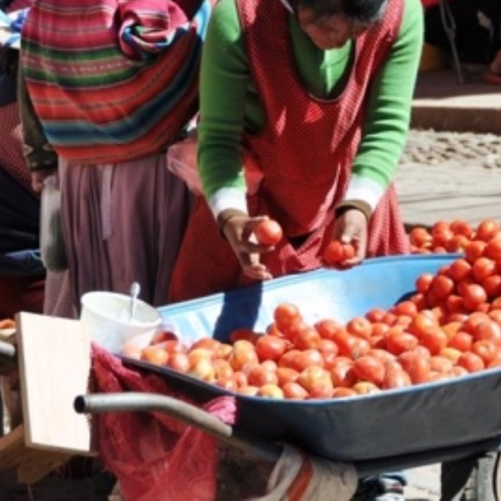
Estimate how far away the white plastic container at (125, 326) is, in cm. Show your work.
Endpoints: (80, 319), (161, 319)
True span ≈ 18.3 cm
Apparent span = 161 − 80 = 81 px
Focal length ≈ 2180 px
Depth = focal length × true span / apparent span = 2180 × 18.3 / 81 = 492.5 cm
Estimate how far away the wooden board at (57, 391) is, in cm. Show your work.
Endpoints: (54, 317), (55, 452)
True span ≈ 28.3 cm
Apparent span = √((55 − 54)² + (452 − 317)²) = 135 px
Depth = focal length × true span / apparent span = 2180 × 28.3 / 135 = 457.0 cm
